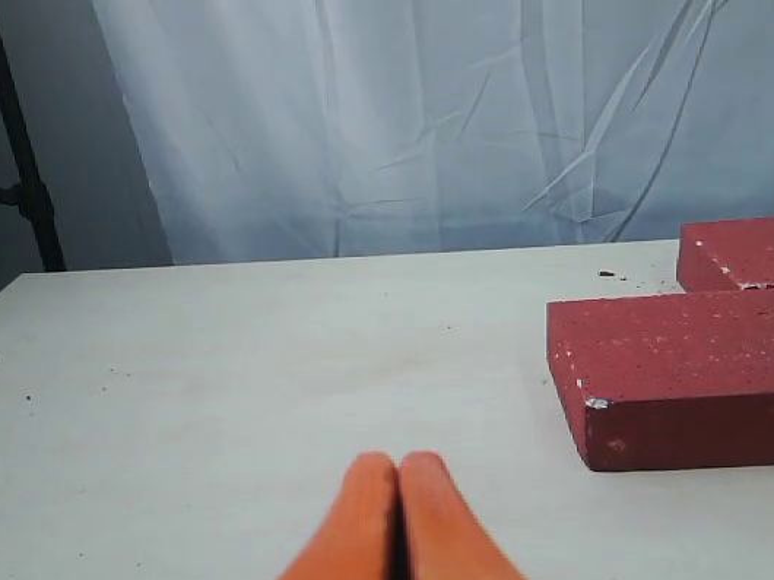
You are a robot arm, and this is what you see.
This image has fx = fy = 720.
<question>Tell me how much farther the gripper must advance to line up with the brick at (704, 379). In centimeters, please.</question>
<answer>25.7 centimeters.</answer>
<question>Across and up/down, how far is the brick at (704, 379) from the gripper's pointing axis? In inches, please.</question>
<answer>Right: 6.7 inches and down: 3.8 inches.</answer>
